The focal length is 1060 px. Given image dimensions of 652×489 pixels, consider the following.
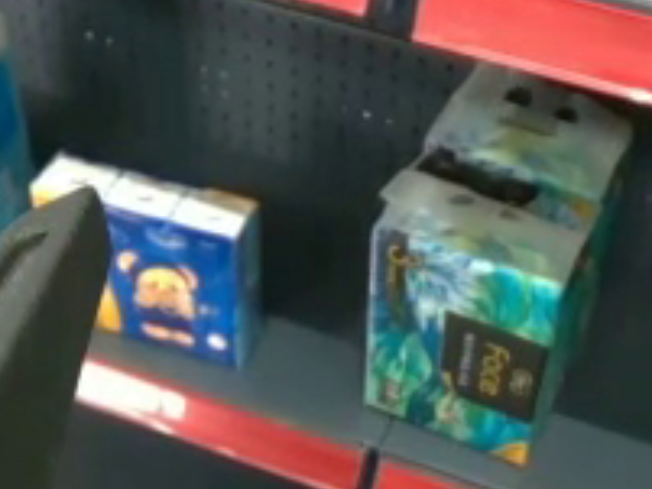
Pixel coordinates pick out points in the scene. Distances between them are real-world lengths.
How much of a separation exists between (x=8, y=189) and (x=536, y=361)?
0.462 metres

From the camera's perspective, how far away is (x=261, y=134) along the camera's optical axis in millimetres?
1013

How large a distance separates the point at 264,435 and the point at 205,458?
41.7 cm

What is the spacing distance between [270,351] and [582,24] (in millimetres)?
423

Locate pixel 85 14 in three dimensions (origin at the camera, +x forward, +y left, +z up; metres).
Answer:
(1.017, 0.216, 0.211)

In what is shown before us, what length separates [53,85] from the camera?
1084 mm

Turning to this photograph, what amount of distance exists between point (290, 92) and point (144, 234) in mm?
263

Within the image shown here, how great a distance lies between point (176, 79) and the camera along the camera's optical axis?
1017 mm

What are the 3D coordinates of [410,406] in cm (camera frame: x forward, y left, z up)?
(78.0, -6.5, -12.1)

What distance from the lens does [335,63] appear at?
0.936 m

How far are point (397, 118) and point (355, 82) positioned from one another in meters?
0.048

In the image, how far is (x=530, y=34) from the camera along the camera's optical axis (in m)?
0.512

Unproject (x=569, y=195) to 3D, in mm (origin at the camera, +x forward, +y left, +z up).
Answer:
(710, -167, 32)

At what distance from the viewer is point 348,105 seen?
0.953 m

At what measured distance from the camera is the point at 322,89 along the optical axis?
0.956 m

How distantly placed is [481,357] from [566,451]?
0.128 m

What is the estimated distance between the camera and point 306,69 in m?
0.951

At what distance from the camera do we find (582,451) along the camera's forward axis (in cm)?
78.4
